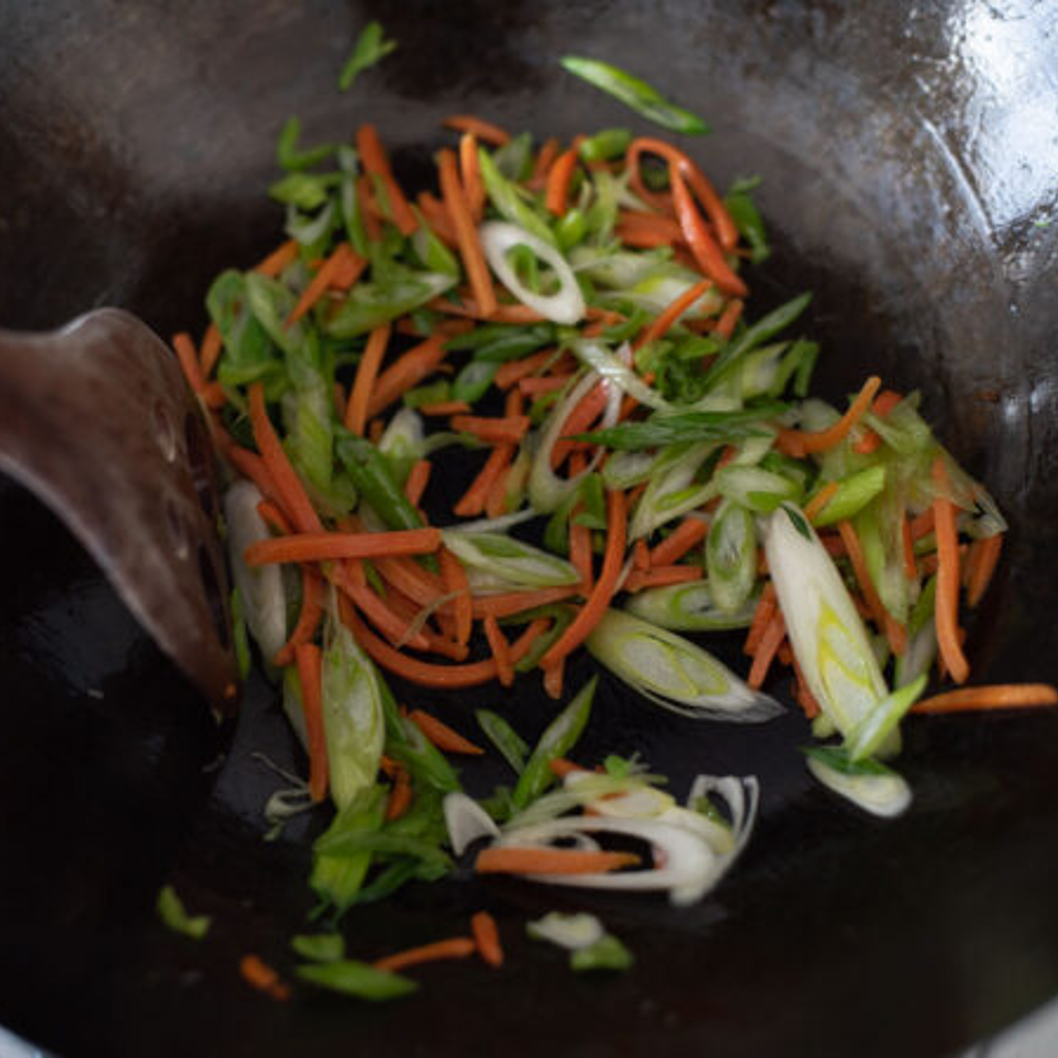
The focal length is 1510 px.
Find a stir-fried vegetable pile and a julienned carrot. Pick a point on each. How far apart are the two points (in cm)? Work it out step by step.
Stir-fried vegetable pile: at (565, 504), depth ≈ 36.5 cm
Julienned carrot: at (948, 579), depth ≈ 33.8 cm
Difference in the image plane ≈ 8.4 cm
Depth difference = 36.5 − 33.8 = 2.7 cm
Distance = √(difference in the image plane² + depth difference²) = √(8.4² + 2.7²) = 8.8 cm
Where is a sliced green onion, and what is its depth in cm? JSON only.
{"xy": [823, 624], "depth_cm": 33.7}
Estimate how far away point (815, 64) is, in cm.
39.7
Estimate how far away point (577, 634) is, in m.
0.348
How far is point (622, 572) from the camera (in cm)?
35.7
